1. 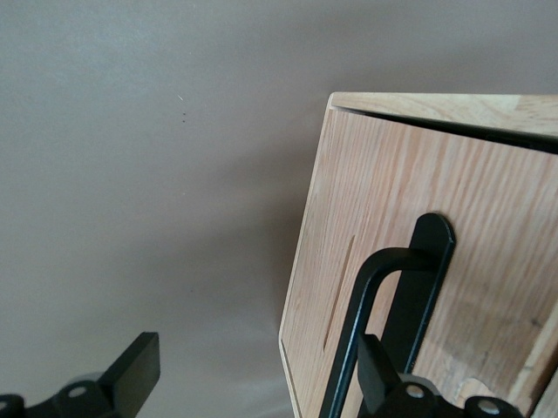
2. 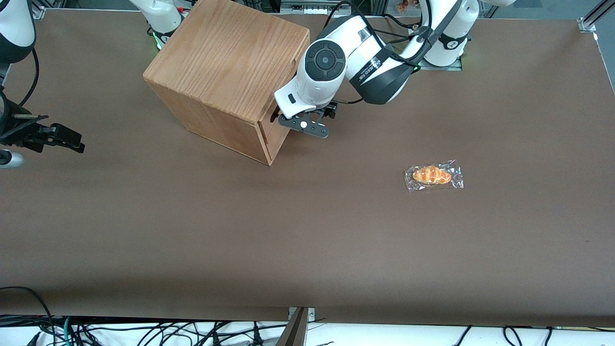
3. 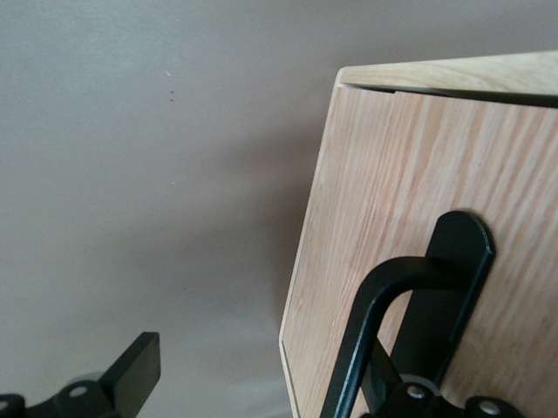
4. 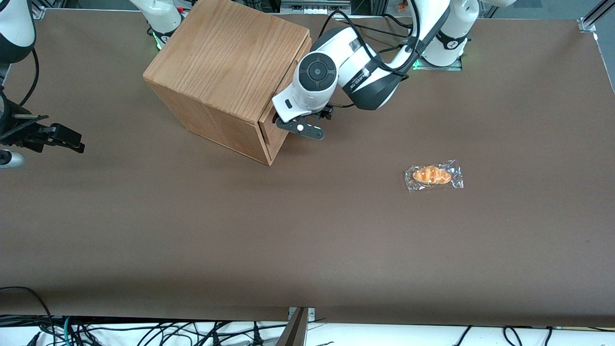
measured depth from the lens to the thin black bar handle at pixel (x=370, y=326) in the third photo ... 12.8 cm
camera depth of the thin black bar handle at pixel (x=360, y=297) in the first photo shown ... 16.4 cm
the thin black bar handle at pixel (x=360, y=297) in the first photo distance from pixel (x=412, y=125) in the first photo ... 10.5 cm
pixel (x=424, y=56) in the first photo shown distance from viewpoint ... 38.2 cm
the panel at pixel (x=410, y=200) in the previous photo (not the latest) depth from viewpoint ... 17.6 cm
